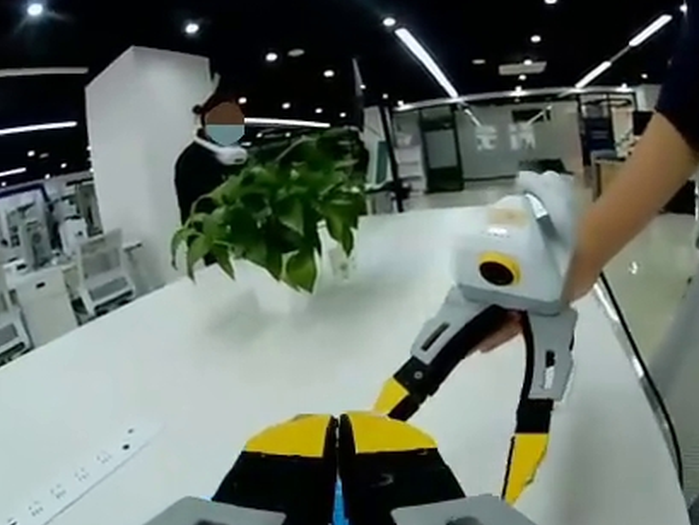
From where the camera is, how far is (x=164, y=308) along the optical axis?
0.860 meters

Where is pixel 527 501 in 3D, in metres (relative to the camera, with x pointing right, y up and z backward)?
(0.150, -0.200, -0.226)

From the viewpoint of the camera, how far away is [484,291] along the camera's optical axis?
228mm

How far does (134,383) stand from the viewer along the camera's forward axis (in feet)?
1.628

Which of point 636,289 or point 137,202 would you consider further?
point 137,202

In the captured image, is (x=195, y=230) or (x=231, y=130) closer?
(x=195, y=230)

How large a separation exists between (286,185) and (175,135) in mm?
2873

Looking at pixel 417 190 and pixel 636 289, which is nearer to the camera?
pixel 636 289

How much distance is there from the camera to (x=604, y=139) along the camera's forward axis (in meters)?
4.634

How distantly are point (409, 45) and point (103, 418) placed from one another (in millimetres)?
4756

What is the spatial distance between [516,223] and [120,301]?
287.0cm

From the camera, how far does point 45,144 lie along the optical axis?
3.674m

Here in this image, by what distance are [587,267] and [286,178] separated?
56.7 centimetres

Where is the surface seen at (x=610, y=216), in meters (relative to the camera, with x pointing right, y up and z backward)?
(0.207, 0.035, -0.229)

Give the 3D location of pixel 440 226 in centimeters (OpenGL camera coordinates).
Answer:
(34.8, 13.6, -135.3)

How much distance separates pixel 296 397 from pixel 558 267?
1.182 feet

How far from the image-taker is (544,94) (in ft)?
15.631

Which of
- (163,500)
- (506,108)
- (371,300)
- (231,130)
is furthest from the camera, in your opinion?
(506,108)

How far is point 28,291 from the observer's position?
1640 mm

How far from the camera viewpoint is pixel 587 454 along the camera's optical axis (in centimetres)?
25.0

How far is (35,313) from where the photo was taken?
1.671m

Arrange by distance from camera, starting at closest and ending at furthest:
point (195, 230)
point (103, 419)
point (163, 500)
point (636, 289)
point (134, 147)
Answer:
point (163, 500)
point (103, 419)
point (195, 230)
point (636, 289)
point (134, 147)

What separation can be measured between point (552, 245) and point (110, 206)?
366.0 centimetres
